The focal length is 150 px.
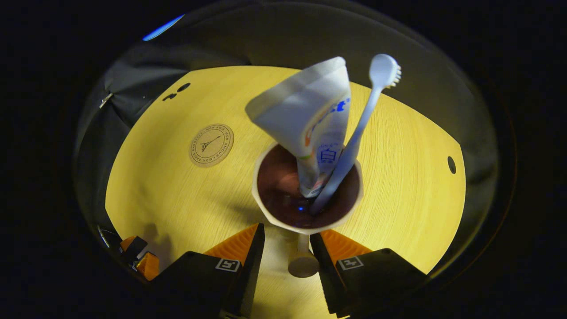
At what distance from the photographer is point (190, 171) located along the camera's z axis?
20.5 cm

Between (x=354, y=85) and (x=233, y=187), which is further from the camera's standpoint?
(x=354, y=85)

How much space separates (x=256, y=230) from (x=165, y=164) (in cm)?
24.3

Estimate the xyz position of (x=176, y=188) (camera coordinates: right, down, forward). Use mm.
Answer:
(-188, 50, 194)

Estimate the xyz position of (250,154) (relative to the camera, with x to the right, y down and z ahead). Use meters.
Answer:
(-0.049, -0.015, 0.209)

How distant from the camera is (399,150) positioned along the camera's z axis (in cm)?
19.2

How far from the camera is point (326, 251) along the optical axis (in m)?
0.083

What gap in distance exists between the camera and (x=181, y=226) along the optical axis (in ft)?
0.549

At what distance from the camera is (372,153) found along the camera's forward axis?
194 mm

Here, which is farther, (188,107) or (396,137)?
(188,107)

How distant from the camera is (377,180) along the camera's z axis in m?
0.177

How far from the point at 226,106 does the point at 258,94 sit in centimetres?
7.2

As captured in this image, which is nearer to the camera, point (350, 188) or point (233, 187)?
point (350, 188)

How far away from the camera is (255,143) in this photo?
0.216 metres

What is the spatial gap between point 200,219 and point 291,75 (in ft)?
1.264

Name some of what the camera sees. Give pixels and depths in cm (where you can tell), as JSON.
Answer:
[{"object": "toothpaste", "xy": [316, 128]}, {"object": "toothbrush", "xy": [359, 133]}, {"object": "cup", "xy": [305, 195]}, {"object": "coaster", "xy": [211, 145], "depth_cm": 22.1}]

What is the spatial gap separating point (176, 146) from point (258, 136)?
0.178 m

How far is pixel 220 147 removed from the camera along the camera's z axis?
21.8cm
